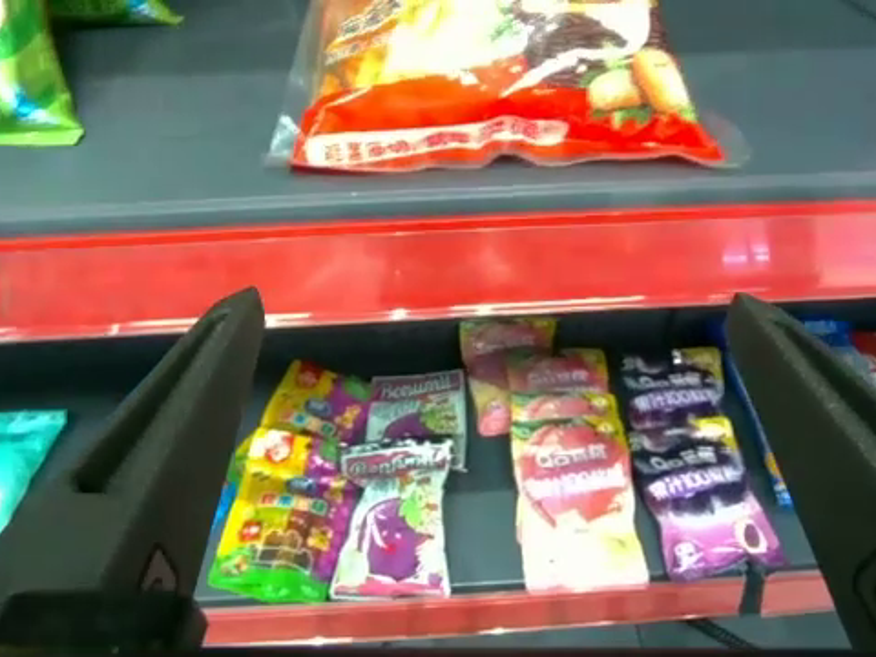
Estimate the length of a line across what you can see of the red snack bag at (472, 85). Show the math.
Physical size ≈ 15.3 cm
Endpoints: (311, 85), (685, 85)
Size in the image = 685 - 311 = 374 px
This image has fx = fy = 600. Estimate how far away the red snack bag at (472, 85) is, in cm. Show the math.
Depth = focal length × physical size / size in the image = 600 × 15.3 / 374 = 24.5 cm
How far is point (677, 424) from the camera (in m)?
0.63
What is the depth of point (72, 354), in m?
0.71
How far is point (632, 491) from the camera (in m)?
0.59
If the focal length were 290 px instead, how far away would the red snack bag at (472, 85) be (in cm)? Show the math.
Depth = focal length × physical size / size in the image = 290 × 15.3 / 374 = 11.9 cm
